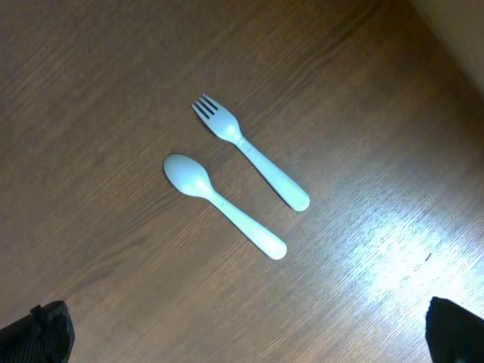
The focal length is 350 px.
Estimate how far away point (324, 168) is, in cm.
37.8
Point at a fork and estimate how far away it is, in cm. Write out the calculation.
Pixel: (215, 116)
Edges: (198, 99), (305, 207)
Size in pixels = √((305 − 198)² + (207 − 99)²) = 152 px
Actual size ≈ 15.8 cm
Depth = focal length × actual size / size in pixels = 350 × 15.8 / 152 = 36.4 cm
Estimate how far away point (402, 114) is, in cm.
38.3
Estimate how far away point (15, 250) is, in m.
0.350
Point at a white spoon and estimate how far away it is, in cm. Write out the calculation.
Pixel: (186, 173)
Edges: (168, 157), (277, 259)
Size in pixels = √((277 − 168)² + (259 − 157)²) = 149 px
Actual size ≈ 15.7 cm
Depth = focal length × actual size / size in pixels = 350 × 15.7 / 149 = 36.9 cm
